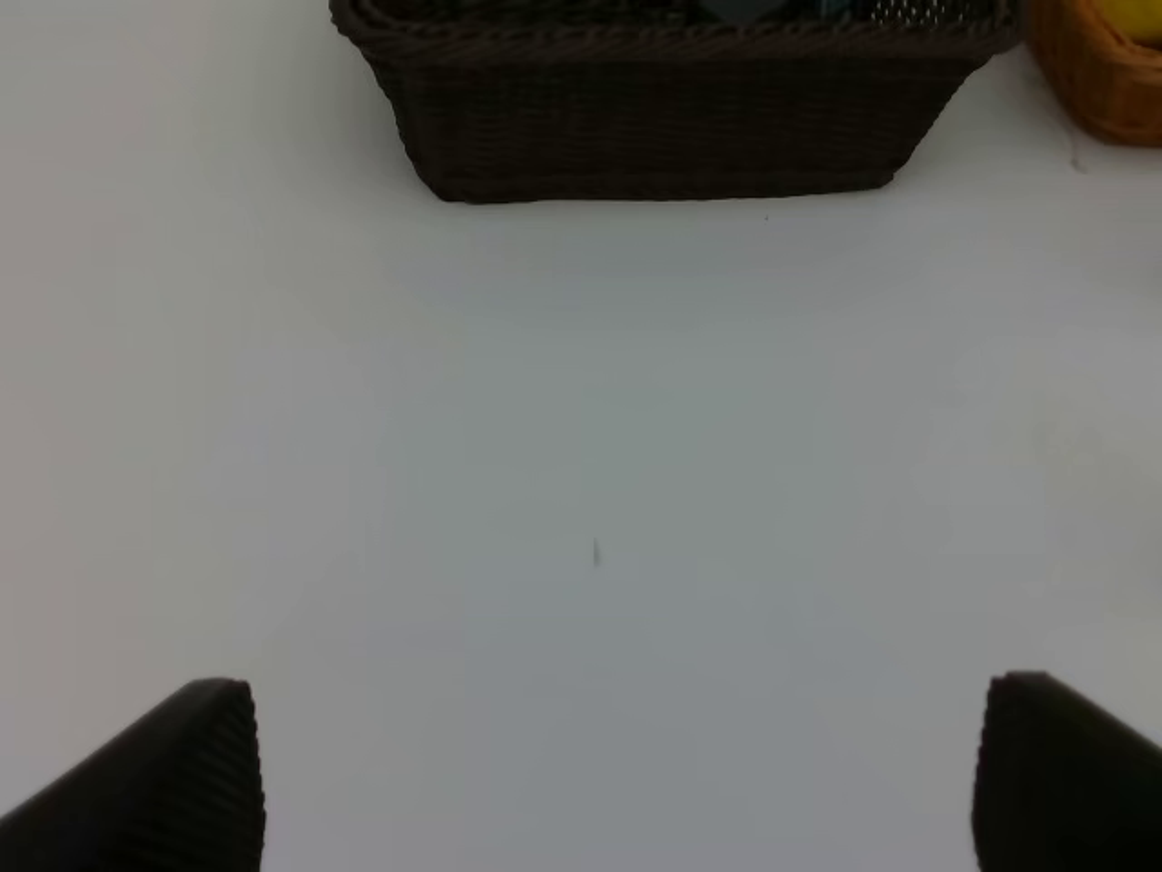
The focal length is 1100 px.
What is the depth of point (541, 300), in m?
0.505
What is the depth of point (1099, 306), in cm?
52.5
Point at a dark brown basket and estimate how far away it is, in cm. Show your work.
Pixel: (527, 99)
Opposite edges: (393, 101), (945, 101)
Apparent size = 945 - 393 = 552 px
Physical size ≈ 24.9 cm
Depth = focal length × physical size / apparent size = 1100 × 24.9 / 552 = 49.6 cm
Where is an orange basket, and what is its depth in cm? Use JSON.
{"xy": [1108, 77], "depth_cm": 54.9}
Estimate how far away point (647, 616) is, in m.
0.413
